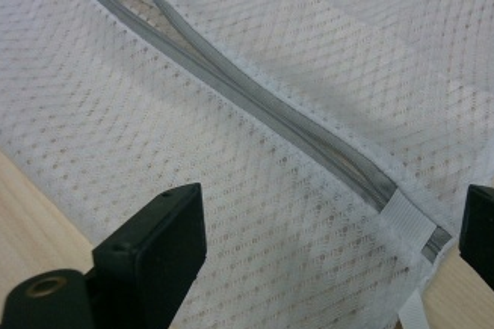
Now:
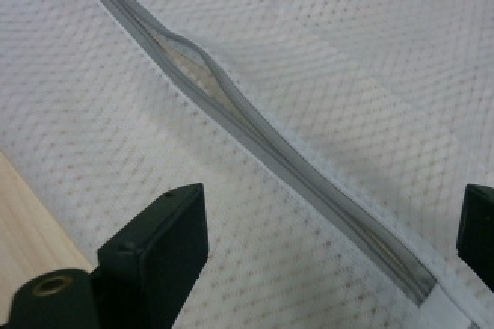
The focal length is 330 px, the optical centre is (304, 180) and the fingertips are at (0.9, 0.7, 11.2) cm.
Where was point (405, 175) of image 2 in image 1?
[362, 91]
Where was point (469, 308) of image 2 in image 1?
[432, 211]
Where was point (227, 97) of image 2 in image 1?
[178, 33]
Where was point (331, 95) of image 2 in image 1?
[282, 21]
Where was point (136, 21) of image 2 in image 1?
out of view
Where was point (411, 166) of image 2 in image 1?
[368, 82]
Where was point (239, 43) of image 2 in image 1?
out of view
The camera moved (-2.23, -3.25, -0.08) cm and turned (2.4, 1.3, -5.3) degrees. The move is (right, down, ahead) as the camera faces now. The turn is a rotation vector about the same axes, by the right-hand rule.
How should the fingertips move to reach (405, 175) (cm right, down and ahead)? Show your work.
In image 1: (362, 91)
Lens distortion: small
Corrected for the turn = (362, 91) rotated by (-2.4, -1.3, 5.3) degrees = (361, 111)
Parallax in y = 111 - 175 = -64 px
Pixels from centre = 111 - 180 = -69 px
Depth = (focal length · move down - pixels from centre · move ahead) / parallax = (330 · (-3.25) - (-69) · (-0.08)) / (-64) = (-1072.5 - 5.52) / (-64) = -1078.02 / (-64) = 16.8 cm
Right of the camera = (x - centre x) · depth / focal length = (405 - 304) · 16.8 / 330 = 5.1 cm
Down from the camera = (y - centre y) · depth / focal length = (175 - 180) · 16.8 / 330 = -0.3 cm
Offset = (right, down, depth) - fingertips = (5.1, -0.3, 16.8) - (0.9, 0.7, 11.2) = (4.2, -1.0, 5.6) cm
Between the fingers? no
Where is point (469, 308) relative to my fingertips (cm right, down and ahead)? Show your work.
In image 1: (432, 211)
Lens distortion: small
Corrected for the turn = (432, 211) rotated by (-2.4, -1.3, 5.3) degrees = (420, 236)
Parallax in y = 236 - 308 = -72 px
Pixels from centre = 236 - 180 = 56 px
Depth = (focal length · move down - pixels from centre · move ahead) / parallax = (330 · (-3.25) - 56 · (-0.08)) / (-72) = (-1072.5 - (-4.48)) / (-72) = -1068.02 / (-72) = 14.8 cm
Right of the camera = (x - centre x) · depth / focal length = (469 - 304) · 14.8 / 330 = 7.4 cm
Down from the camera = (y - centre y) · depth / focal length = (308 - 180) · 14.8 / 330 = 5.7 cm
Offset = (right, down, depth) - fingertips = (7.4, 5.7, 14.8) - (0.9, 0.7, 11.2) = (6.5, 5.0, 3.6) cm
Between the fingers? no
